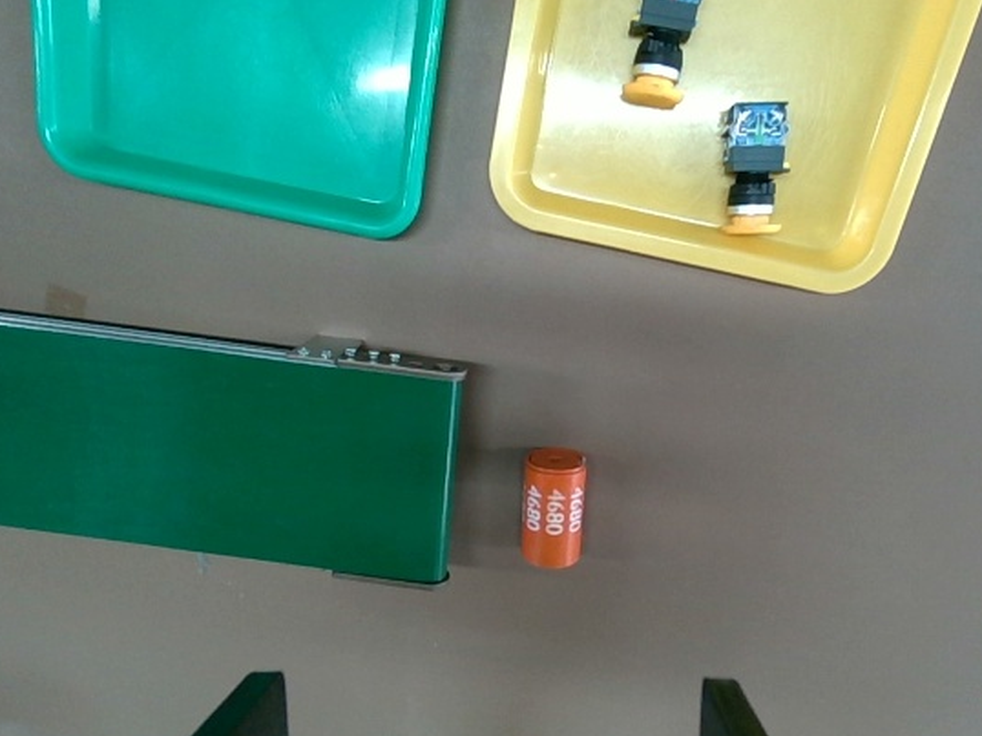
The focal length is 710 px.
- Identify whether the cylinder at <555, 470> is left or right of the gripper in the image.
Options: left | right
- right
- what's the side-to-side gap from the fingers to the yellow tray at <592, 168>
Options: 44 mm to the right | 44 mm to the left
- 44 mm to the right
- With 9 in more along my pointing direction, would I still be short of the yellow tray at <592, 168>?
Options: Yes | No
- Yes
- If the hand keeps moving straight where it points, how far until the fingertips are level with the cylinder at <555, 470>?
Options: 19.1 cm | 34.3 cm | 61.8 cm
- 34.3 cm
